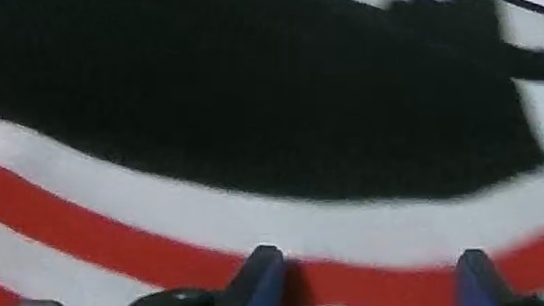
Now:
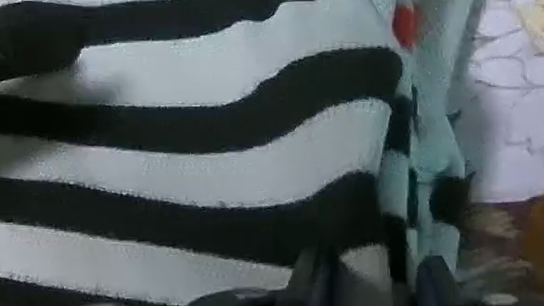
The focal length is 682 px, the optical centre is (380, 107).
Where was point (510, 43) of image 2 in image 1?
out of view
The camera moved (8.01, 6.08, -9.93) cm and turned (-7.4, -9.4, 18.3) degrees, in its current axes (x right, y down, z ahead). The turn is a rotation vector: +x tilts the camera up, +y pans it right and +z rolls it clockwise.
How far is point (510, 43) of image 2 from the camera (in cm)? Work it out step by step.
Same point in image 1: out of view, so can't triangulate
Depth by eye: about 22.6 cm
